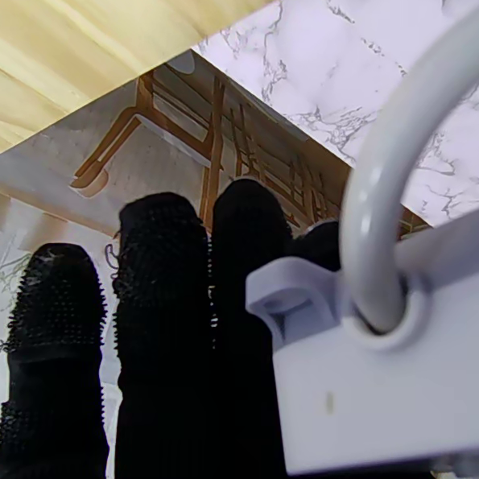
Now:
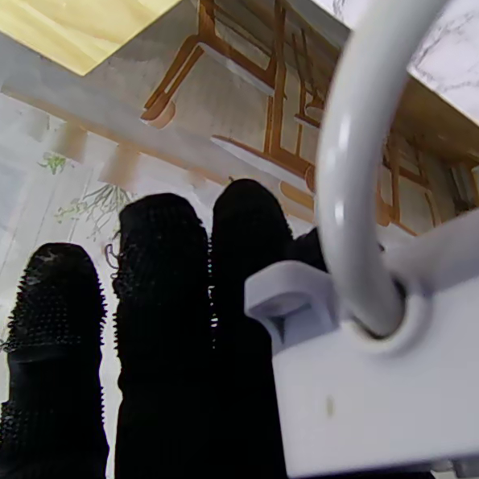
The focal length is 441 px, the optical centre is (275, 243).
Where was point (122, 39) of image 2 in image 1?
[38, 127]
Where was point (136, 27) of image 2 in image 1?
[50, 119]
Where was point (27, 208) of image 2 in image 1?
out of view
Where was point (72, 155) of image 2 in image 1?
out of view
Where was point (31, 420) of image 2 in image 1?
on the gripper
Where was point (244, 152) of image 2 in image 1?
hidden
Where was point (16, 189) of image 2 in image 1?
out of view
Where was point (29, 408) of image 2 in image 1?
on the gripper
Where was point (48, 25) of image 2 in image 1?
out of view
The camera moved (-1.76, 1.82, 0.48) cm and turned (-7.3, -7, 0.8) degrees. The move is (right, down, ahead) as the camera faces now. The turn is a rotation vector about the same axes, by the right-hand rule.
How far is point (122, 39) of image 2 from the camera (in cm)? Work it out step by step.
Match in image 1: (38, 127)
Lens distortion: small
With the camera's turn undone = (38, 127) rotated by (7.3, 7, -0.8) degrees = (94, 76)
Parallax in y = 76 - 39 = 37 px
Pixels from centre = 76 - 243 = -167 px
Depth = (focal length * move down - pixels from centre * move ahead) / parallax = (441 * 1.82 - (-167) * 0.48) / 37 = (802.62 - (-80.16)) / 37 = 882.78 / 37 = 23.9 cm
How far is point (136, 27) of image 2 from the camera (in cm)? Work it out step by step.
Match in image 1: (50, 119)
Lens distortion: small
With the camera's turn undone = (50, 119) rotated by (7.3, 7, -0.8) degrees = (104, 67)
Parallax in y = 67 - 27 = 40 px
Pixels from centre = 67 - 243 = -176 px
Depth = (focal length * move down - pixels from centre * move ahead) / parallax = (441 * 1.82 - (-176) * 0.48) / 40 = (802.62 - (-84.48)) / 40 = 887.1 / 40 = 22.2 cm
